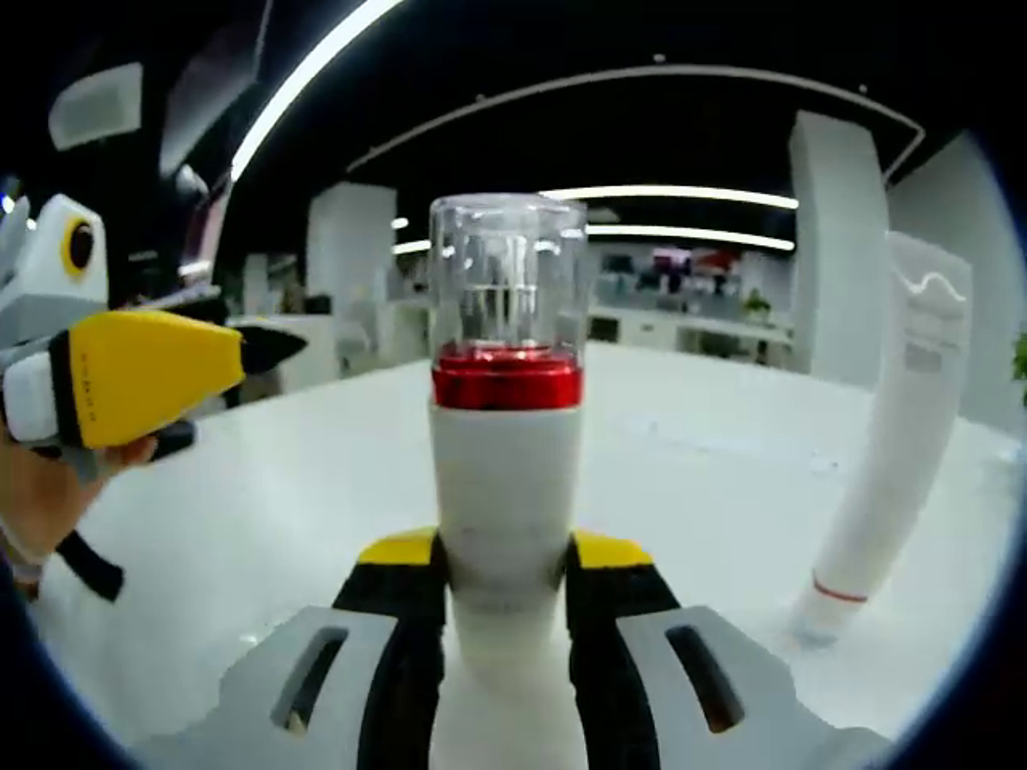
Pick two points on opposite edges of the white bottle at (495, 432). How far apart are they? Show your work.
Actual size ≈ 3.7 cm
Edge pixels: (432, 432), (580, 432)
Size in pixels = 580 - 432 = 148 px
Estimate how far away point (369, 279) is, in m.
4.04
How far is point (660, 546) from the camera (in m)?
0.18
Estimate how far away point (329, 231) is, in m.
3.72
